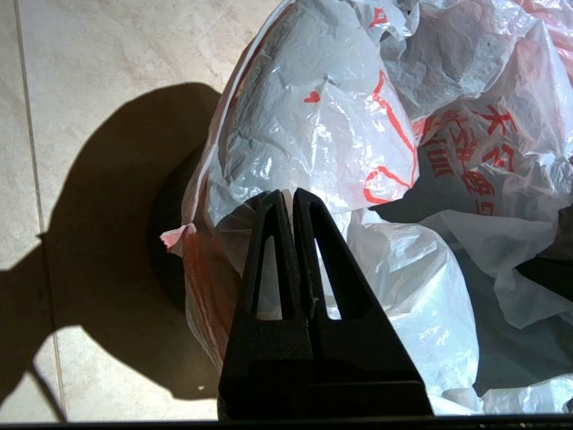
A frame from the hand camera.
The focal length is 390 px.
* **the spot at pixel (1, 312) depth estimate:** 0.304 meters
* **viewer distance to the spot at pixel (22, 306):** 0.312 meters
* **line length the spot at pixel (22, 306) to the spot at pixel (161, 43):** 0.284 meters
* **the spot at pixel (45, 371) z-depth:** 0.318 meters
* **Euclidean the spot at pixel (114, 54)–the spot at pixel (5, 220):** 0.185 meters
